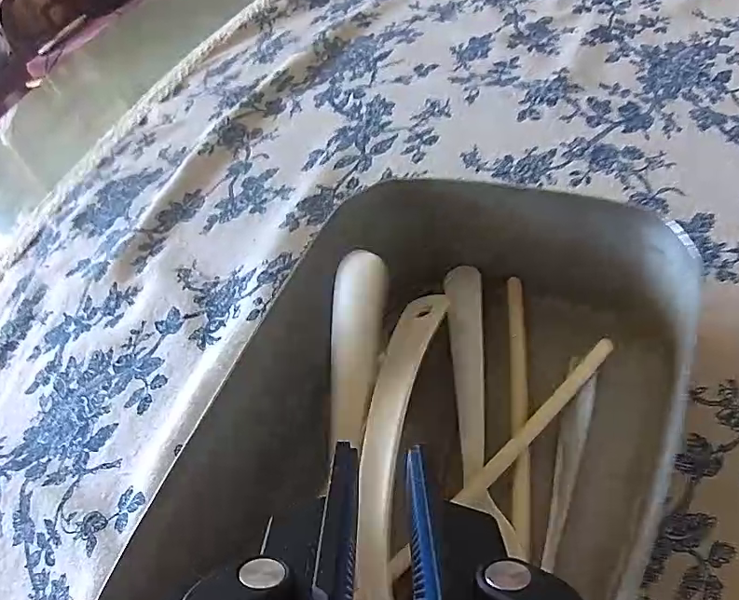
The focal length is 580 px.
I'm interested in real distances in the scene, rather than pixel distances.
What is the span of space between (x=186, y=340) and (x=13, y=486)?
11.3 centimetres

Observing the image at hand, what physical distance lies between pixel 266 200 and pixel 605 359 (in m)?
0.199

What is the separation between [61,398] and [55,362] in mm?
28

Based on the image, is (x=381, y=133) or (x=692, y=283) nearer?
(x=692, y=283)

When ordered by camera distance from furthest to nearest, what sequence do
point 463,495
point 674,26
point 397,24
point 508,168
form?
point 397,24 > point 674,26 > point 508,168 > point 463,495

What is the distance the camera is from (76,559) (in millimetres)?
193

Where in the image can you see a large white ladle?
(391, 401)

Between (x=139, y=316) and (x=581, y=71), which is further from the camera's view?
(x=581, y=71)

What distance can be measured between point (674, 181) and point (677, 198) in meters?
0.013

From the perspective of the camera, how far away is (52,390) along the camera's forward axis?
0.263m

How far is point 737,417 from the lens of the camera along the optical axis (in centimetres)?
16.0

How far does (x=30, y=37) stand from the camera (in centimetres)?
133.0

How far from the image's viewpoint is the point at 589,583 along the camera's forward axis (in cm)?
14.3

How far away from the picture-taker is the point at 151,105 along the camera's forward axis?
452 mm

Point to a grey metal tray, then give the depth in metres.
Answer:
(251, 401), 0.169 metres

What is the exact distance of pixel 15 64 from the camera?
1371 millimetres

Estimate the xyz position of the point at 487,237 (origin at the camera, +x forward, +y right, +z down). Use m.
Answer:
(0.199, 0.042, -0.022)

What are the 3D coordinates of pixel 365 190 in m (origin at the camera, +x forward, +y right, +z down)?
(0.197, -0.001, -0.038)

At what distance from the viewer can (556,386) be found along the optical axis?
0.187 metres
